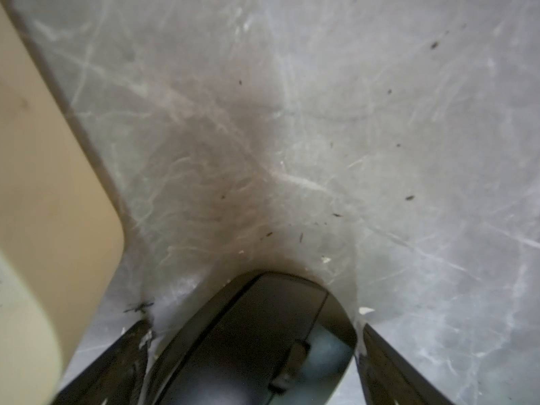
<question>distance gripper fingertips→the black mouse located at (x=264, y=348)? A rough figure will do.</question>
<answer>roughly 2 cm</answer>
